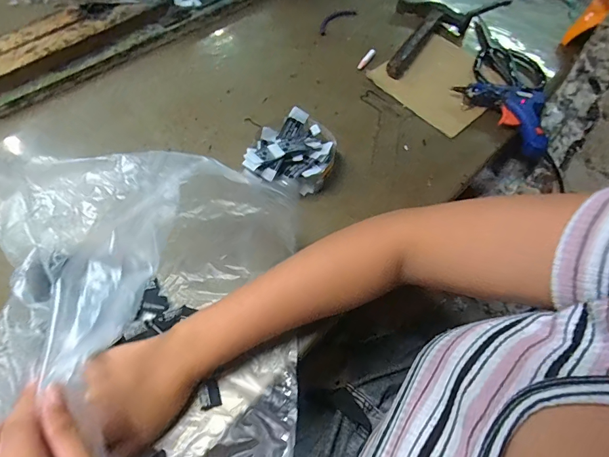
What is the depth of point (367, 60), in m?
0.56
